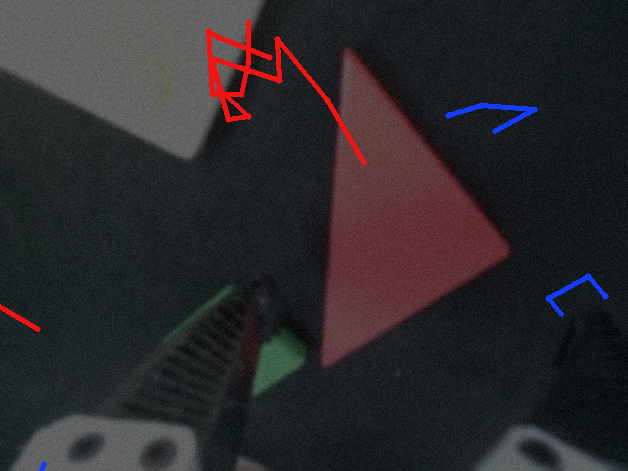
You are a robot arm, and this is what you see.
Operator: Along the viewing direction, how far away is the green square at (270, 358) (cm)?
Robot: It's roughly 14.5 cm from the lens.
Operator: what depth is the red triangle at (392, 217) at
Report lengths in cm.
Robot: Close to 11.7 cm.
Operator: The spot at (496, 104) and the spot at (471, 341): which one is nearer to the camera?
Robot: The spot at (496, 104) is closer.
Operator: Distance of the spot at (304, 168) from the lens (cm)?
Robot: I'd estimate 12.3 cm.
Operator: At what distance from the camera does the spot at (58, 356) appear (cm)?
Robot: 16.3 cm.
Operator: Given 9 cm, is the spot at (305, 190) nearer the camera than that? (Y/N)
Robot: N
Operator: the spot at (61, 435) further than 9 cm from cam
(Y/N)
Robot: N
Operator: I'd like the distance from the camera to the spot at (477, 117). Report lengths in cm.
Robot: It's 11.4 cm away.
